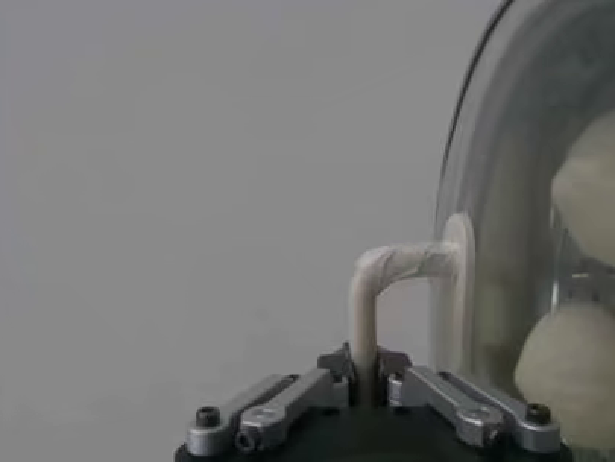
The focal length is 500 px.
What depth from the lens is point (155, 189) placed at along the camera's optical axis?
454mm

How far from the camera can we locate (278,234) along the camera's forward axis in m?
0.455

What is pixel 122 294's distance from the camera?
45.2 centimetres

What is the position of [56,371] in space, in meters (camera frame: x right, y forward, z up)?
(-0.223, 0.451, -0.125)

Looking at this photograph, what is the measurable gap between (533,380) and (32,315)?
0.412 metres

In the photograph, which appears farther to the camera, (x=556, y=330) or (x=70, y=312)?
(x=70, y=312)

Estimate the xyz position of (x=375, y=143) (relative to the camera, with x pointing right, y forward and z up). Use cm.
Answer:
(6.3, 45.8, 8.0)

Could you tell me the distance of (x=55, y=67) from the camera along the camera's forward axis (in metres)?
0.454

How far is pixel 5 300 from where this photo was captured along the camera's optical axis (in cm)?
45.0

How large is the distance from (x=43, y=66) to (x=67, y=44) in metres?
0.029

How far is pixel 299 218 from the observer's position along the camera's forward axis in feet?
1.494

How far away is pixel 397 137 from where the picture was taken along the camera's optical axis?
45.8 centimetres

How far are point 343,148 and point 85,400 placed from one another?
0.324m

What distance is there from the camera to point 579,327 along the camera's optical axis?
0.246m

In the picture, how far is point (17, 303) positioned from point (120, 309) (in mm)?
90

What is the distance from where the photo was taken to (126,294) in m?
0.452

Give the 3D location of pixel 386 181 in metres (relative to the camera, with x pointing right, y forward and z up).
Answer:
(0.073, 0.457, 0.045)

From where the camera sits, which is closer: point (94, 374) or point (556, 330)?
point (556, 330)

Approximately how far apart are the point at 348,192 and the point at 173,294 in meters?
0.182

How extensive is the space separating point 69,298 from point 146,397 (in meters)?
0.112
